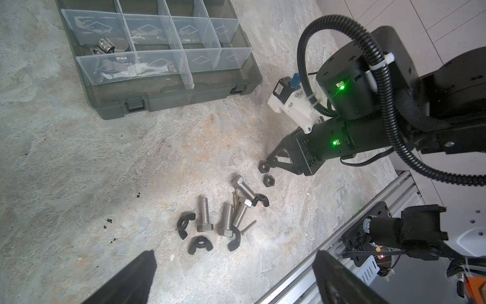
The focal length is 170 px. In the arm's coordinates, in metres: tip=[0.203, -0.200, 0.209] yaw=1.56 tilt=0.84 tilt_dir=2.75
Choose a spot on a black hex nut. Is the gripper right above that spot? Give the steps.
Black hex nut: at (269, 181)
Going straight down, the gripper lands at: (184, 233)
Gap right in the picture ≈ 0.167 m
Gap up in the picture ≈ 0.091 m
Picture right, in the arm's axes = (cos(yaw), sin(yaw)) = (cos(1.56), sin(1.56)) = (0.011, 1.000)
Picture up, in the arm's axes = (-sin(yaw), cos(yaw)) = (-1.000, 0.011)
Move = gap right * picture right + gap up * picture up = 0.167 * (0.011, 1.000) + 0.091 * (-1.000, 0.011) = (-0.089, 0.168) m
Target = tip + move = (0.203, -0.200) + (-0.089, 0.168) = (0.114, -0.032) m
Length of the move = sqrt((-0.089)^2 + 0.168^2) = 0.190 m
Lined up (within 0.02 m)? 0.190 >= 0.02, so no
